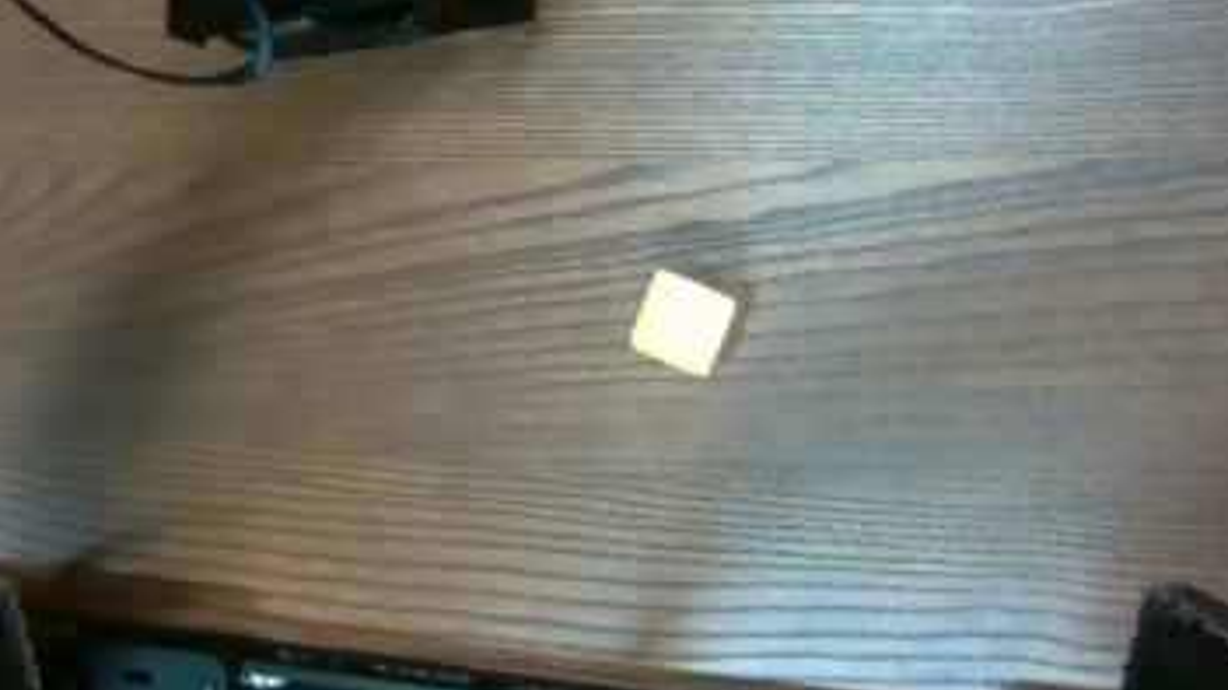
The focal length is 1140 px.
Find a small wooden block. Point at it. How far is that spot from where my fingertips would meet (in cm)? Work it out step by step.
Where the fingertips would meet: at (568, 643), depth ≈ 9.5 cm
Small wooden block: at (687, 320), depth ≈ 39.3 cm
Forward = object depth - fingertip depth = 39.3 - 9.5 = 29.8 cm
Right of the fingertips ≈ 4.0 cm
Down from the fingertips ≈ -0.2 cm
Straight-line distance = √(forward² + right² + down²) = √(29.8² + 4.0² + (-0.2)²) = 30.1 cm
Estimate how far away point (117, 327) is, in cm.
50.2
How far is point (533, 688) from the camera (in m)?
0.447
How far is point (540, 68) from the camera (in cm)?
43.3
